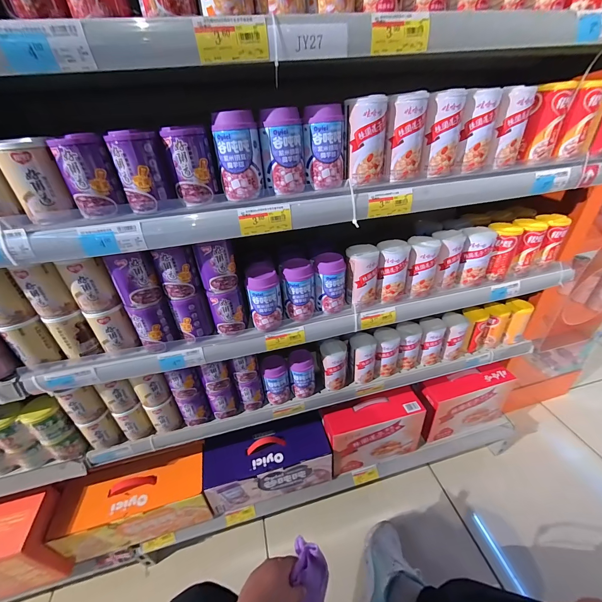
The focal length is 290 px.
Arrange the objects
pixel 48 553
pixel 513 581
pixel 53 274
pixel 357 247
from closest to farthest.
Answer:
pixel 53 274 < pixel 357 247 < pixel 48 553 < pixel 513 581

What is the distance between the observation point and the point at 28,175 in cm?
35.5

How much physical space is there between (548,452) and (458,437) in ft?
1.277

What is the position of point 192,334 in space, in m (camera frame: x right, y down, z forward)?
(-0.202, 0.061, 0.533)

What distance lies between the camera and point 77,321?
0.495 m

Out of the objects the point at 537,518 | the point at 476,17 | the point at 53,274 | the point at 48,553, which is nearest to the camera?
the point at 476,17

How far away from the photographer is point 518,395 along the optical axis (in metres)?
1.182

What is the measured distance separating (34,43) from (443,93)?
1.670 feet

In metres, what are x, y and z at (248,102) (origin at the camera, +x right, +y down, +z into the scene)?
(-0.134, -0.505, 0.730)

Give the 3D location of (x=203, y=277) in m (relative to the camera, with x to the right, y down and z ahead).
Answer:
(-0.170, -0.041, 0.499)

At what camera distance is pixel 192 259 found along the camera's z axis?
18.89 inches

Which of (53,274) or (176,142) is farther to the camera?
(53,274)

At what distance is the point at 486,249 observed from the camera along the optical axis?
59.5 centimetres

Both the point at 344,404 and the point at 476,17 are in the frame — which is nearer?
the point at 476,17

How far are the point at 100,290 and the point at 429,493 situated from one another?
1.091 m

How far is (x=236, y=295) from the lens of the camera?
52.9cm

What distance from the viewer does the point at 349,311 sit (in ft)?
1.973

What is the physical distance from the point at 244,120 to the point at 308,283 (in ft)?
0.919

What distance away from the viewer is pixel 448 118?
443mm

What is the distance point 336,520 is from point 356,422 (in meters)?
0.448

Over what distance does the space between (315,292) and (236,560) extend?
973mm

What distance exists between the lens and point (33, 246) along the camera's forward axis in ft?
1.256

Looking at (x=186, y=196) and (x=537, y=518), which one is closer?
(x=186, y=196)
